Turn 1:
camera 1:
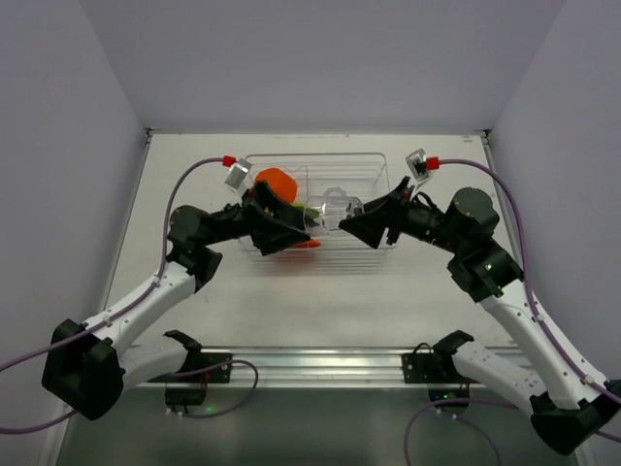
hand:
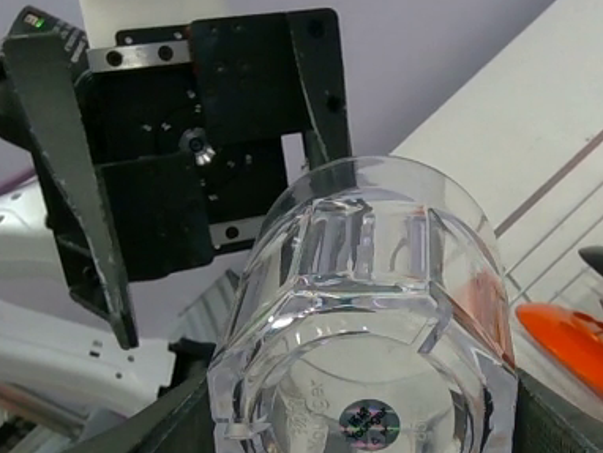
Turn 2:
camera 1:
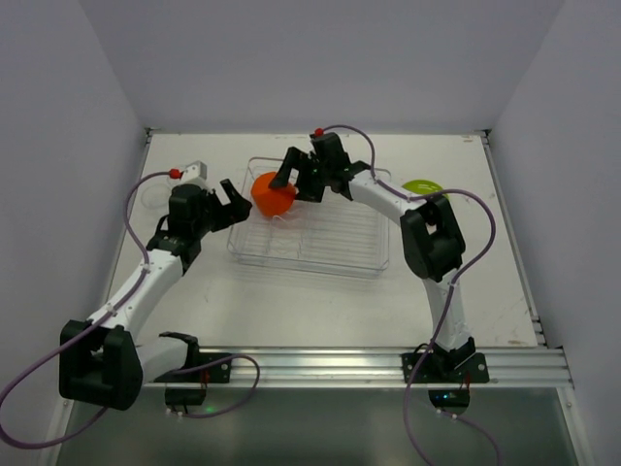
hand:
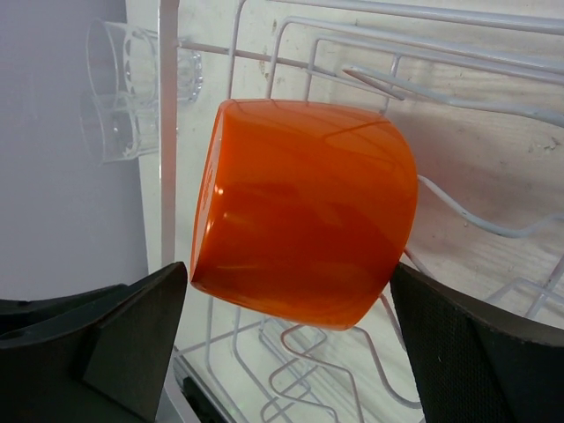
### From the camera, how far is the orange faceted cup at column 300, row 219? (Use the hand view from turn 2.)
5 inches

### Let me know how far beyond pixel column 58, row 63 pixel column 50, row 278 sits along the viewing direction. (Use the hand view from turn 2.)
4 inches

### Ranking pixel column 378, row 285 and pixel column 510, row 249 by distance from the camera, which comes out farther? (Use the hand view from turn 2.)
pixel column 510, row 249

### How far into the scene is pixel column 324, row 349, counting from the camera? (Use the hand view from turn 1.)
5 inches

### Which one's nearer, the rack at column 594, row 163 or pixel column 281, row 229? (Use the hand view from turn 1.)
pixel column 281, row 229

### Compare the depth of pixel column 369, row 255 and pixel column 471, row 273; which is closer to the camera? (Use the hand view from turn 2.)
pixel column 369, row 255

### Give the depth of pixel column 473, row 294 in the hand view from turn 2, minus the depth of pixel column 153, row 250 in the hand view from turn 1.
-2 inches

